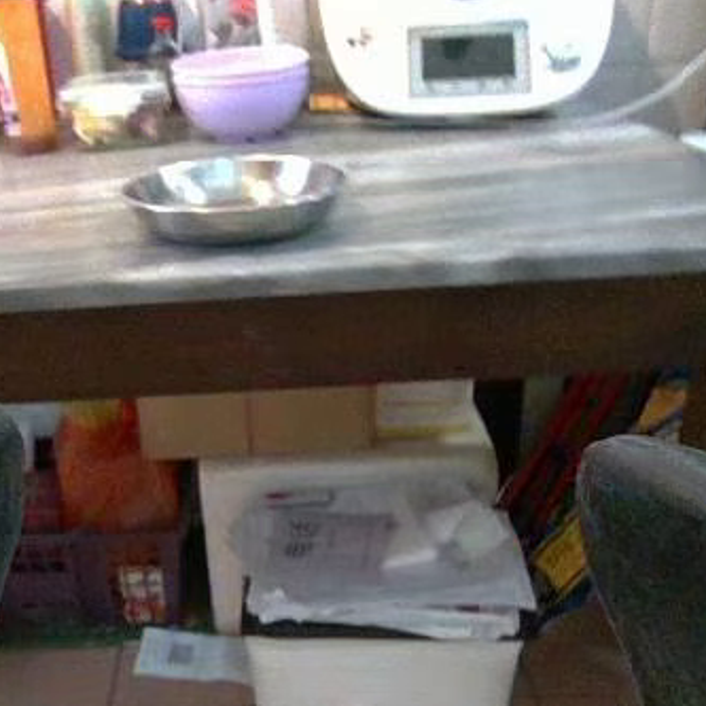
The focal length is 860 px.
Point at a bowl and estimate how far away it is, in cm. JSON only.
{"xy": [257, 213], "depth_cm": 52.6}
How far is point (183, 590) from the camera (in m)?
1.25
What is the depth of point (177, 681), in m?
1.19
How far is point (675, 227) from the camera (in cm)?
53.6
